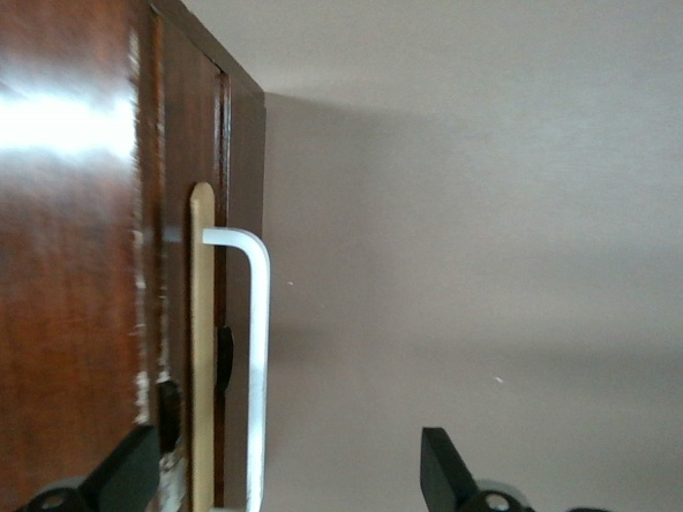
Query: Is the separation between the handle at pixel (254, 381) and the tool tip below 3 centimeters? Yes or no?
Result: no
